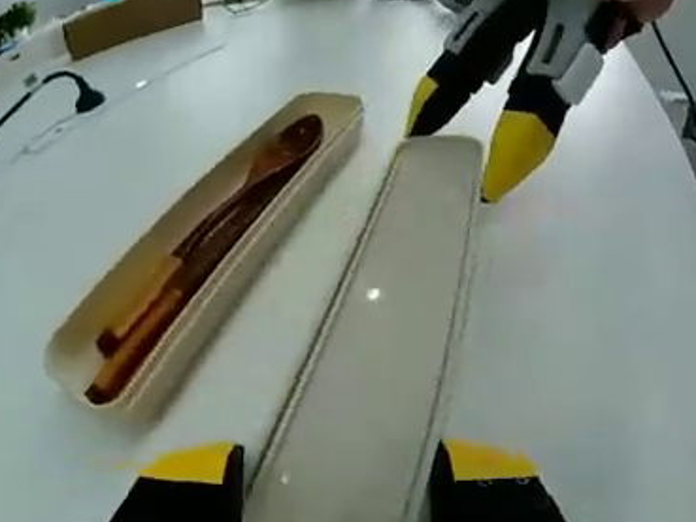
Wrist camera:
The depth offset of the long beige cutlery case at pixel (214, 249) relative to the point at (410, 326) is 1.3 inches.
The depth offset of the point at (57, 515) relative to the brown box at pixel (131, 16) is -20.2 inches.
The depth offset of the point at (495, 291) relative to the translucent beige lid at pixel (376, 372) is 1.4 inches.
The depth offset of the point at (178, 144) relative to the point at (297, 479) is 6.6 inches.
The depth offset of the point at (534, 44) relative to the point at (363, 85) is -6.6 inches.
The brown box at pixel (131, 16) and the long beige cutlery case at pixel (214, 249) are 29.8 inches apart.
